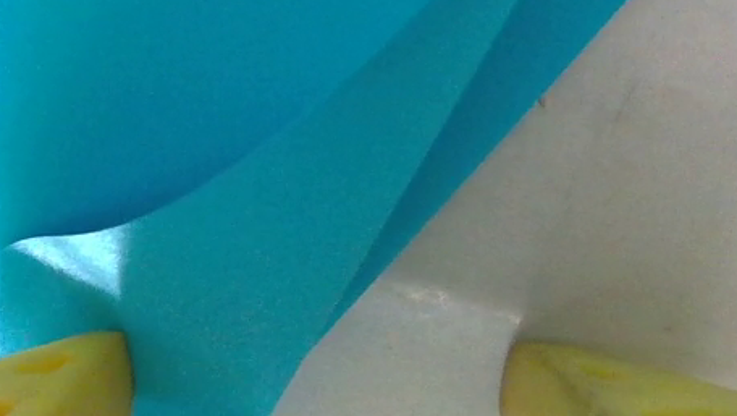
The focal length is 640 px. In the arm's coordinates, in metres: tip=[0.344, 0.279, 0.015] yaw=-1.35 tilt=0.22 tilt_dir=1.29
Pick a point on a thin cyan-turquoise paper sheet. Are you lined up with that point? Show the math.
Thin cyan-turquoise paper sheet: at (233, 52)
Going straight down, the gripper lands at: (329, 357)
Offset right in the picture: about -0.011 m
Offset up in the picture: about 0.048 m
Picture right, in the arm's axes = (cos(yaw), sin(yaw)) = (cos(-1.35), sin(-1.35)) = (0.219, -0.976)
Picture up, in the arm's axes = (-sin(yaw), cos(yaw)) = (0.976, 0.219)
Move = offset right * picture right + offset up * picture up = -0.011 * (0.219, -0.976) + 0.048 * (0.976, 0.219) = (0.044, 0.021) m
Target = tip + move = (0.344, 0.279) + (0.044, 0.021) = (0.388, 0.300) m
Distance to move = sqrt(0.044^2 + 0.021^2) = 0.049 m
Lined up (within 0.02 m)? 0.049 >= 0.02, so no
